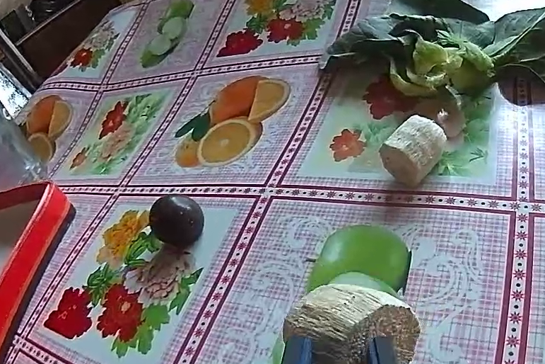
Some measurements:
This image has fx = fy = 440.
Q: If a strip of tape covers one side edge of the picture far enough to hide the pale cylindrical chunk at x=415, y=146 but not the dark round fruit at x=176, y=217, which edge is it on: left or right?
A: right
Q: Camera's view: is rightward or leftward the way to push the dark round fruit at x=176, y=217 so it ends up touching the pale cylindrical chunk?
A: rightward
